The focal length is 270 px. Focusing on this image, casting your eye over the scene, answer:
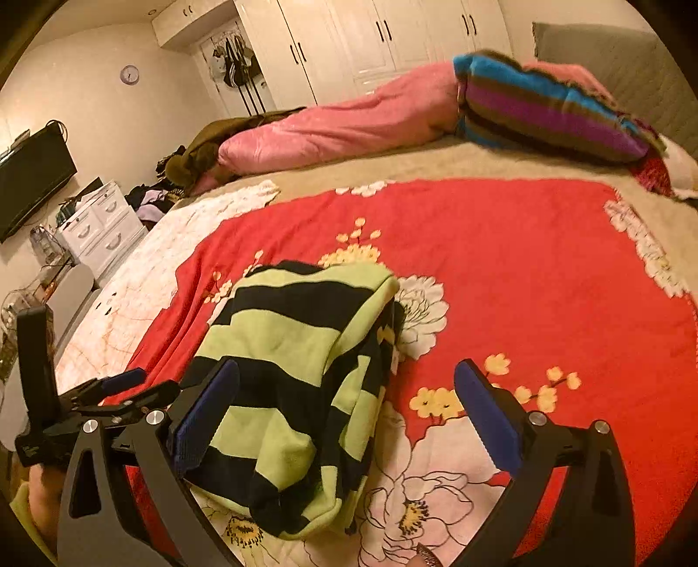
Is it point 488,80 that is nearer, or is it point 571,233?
point 571,233

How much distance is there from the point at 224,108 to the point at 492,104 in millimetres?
3361

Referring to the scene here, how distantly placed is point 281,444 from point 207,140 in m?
1.14

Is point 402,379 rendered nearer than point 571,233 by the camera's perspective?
Yes

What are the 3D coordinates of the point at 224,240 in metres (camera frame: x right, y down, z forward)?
(-0.240, -0.091, 0.483)

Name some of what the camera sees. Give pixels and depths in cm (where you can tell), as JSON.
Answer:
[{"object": "wall television", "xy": [31, 183]}, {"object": "garment", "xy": [296, 349], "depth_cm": 17.7}]

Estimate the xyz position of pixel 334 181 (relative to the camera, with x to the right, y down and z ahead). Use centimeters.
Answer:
(-2.9, -25.3, 60.9)

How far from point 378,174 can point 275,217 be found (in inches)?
10.01

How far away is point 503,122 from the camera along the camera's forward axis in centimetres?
45.9

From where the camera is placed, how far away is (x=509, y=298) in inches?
9.41

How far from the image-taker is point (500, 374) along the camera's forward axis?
191 mm

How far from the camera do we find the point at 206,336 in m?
0.25

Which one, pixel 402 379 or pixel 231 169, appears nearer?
pixel 402 379

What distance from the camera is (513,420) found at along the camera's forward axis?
0.06 m

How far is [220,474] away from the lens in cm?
15.2

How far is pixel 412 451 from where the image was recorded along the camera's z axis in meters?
0.17

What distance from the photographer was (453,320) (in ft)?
0.81

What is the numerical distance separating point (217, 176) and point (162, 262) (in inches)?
21.30
